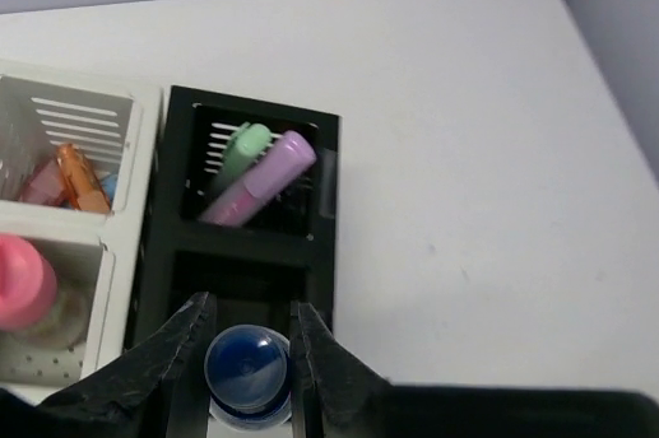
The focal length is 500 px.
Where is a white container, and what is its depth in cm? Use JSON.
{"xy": [19, 110], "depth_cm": 29.9}
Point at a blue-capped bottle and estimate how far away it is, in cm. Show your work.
Location: (249, 372)
Edges: (247, 325), (247, 429)
Size in pixels = 429 - 325 = 104 px
Actual size ≈ 2.6 cm
Depth = focal length × actual size / size in pixels = 500 × 2.6 / 104 = 12.5 cm
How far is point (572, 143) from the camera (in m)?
0.524
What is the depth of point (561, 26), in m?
0.575
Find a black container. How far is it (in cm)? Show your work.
Location: (270, 262)
Edges: (145, 215), (335, 243)
Size in pixels = √((335 - 145)² + (243 - 215)²) = 192 px
Actual size ≈ 10.7 cm
Depth = focal length × actual size / size in pixels = 500 × 10.7 / 192 = 27.9 cm
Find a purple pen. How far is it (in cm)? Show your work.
Location: (291, 155)
Edges: (246, 173), (271, 199)
Size in pixels = √((271 - 246)² + (199 - 173)²) = 36 px
Actual size ≈ 2.2 cm
Depth = focal length × actual size / size in pixels = 500 × 2.2 / 36 = 30.6 cm
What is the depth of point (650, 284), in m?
0.491
